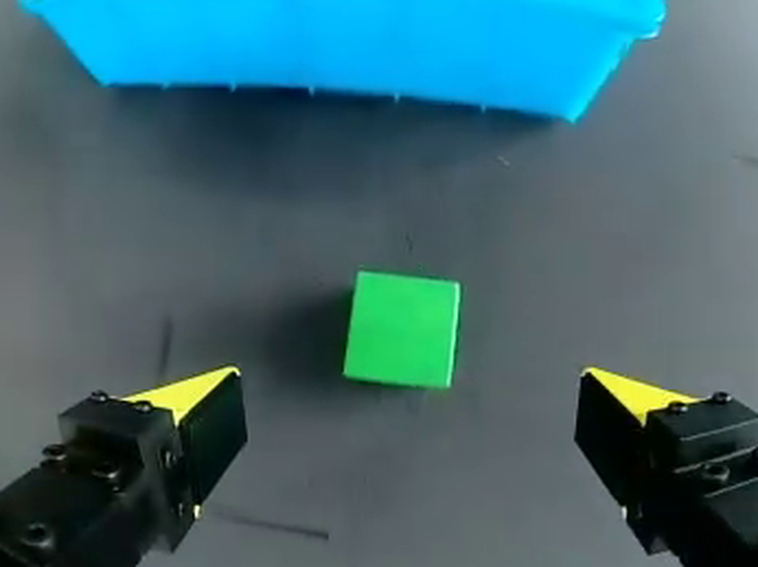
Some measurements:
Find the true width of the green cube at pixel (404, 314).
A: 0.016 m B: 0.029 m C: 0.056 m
B
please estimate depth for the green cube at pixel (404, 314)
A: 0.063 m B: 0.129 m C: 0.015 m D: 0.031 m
B
